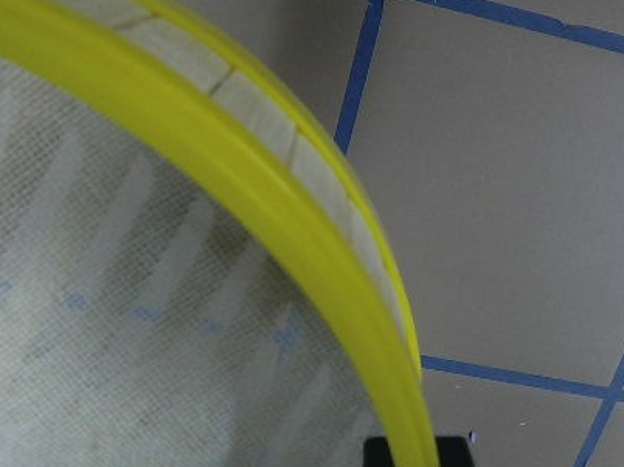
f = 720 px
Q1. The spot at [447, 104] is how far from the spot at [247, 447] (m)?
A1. Approximately 0.306 meters.

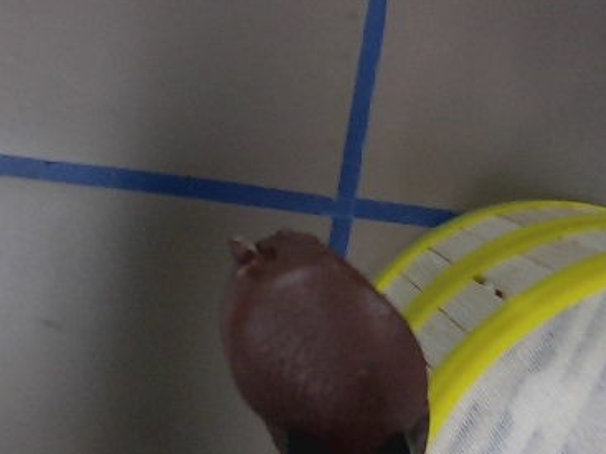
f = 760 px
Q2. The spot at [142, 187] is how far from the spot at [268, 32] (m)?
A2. Approximately 0.094 meters.

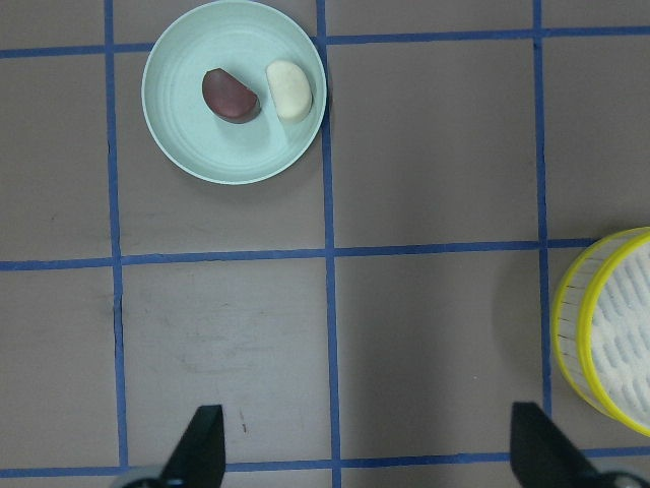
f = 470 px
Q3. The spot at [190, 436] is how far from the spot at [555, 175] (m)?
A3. Approximately 0.515 meters.

